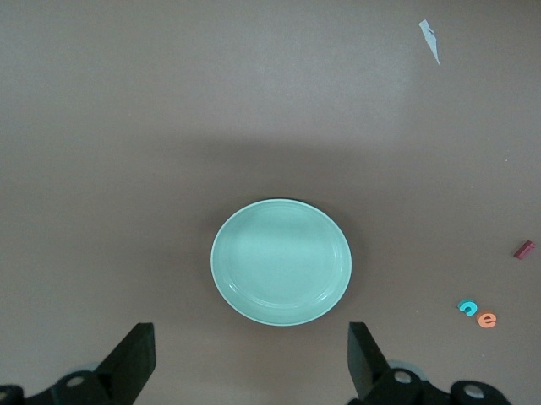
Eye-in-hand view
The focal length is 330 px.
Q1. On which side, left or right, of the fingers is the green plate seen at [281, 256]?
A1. Right.

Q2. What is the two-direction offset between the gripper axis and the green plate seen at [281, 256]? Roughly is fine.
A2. Right by 2 centimeters and down by 4 centimeters.

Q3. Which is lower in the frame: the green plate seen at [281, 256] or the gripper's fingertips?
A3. The gripper's fingertips.

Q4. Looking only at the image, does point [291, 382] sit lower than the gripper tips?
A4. Yes.

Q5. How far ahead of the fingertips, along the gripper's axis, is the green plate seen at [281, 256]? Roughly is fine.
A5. 31 centimeters.

